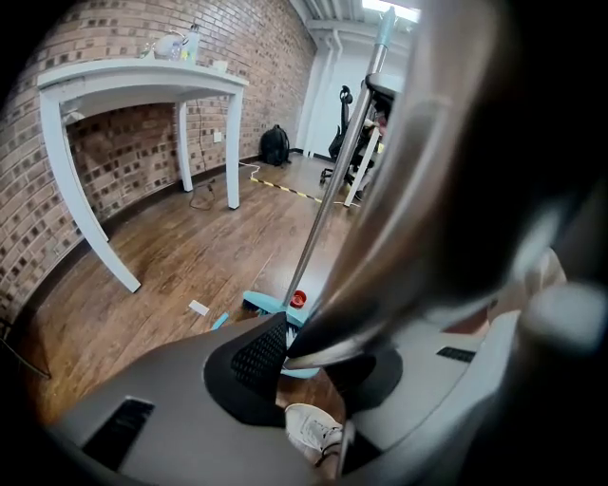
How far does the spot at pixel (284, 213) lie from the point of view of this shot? Roughly 100.7 centimetres
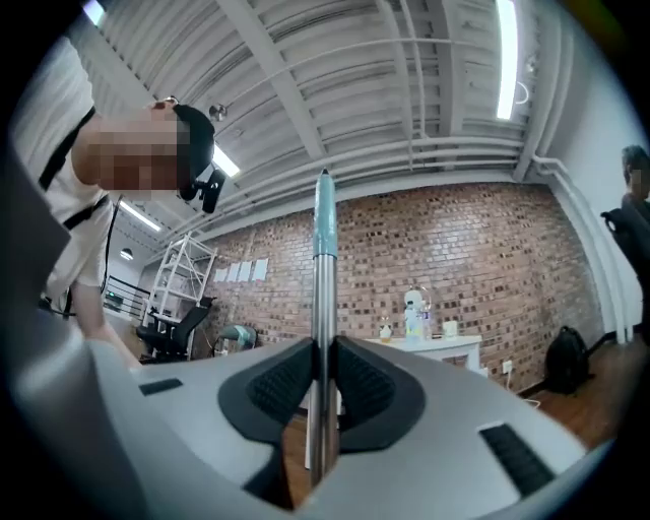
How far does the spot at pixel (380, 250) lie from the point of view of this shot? Roughly 144.2 centimetres
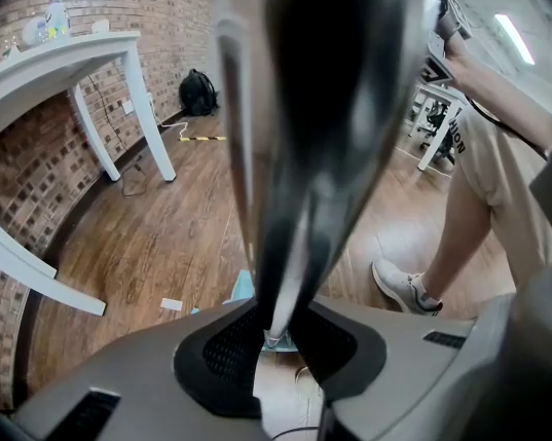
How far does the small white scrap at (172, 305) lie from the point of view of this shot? Roughly 42.7 centimetres
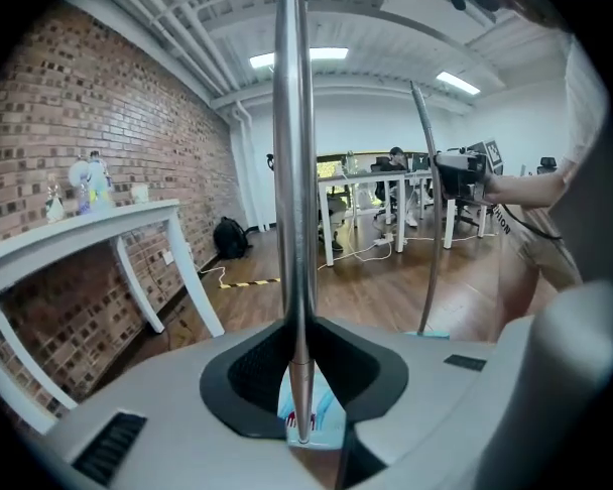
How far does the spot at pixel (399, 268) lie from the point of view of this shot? Roughly 114.2 centimetres
